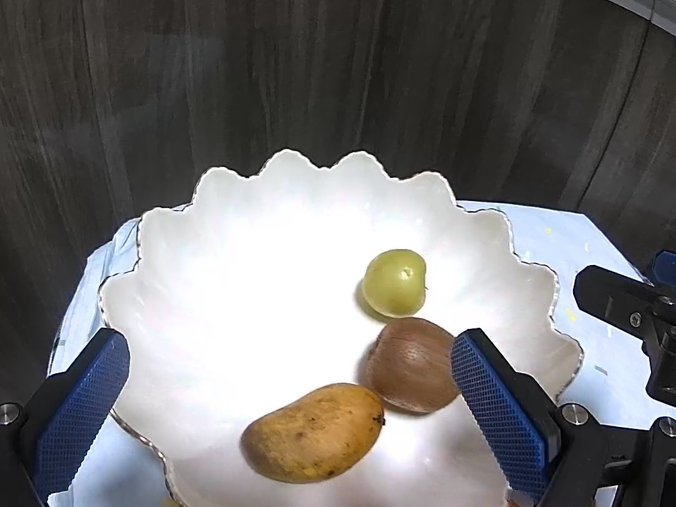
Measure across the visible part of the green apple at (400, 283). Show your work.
Actual span ≈ 4.4 cm
Edges: (360, 283), (425, 283)
Apparent span = 425 − 360 = 65 px
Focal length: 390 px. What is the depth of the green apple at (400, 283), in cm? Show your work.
Distance = focal length × actual span / apparent span = 390 × 4.4 / 65 = 26.4 cm
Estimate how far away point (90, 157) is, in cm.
36.2
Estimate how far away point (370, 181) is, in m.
0.315
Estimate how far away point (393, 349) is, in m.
0.200
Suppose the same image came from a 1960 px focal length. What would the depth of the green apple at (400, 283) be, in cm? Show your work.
Distance = focal length × actual span / apparent span = 1960 × 4.4 / 65 = 132.7 cm
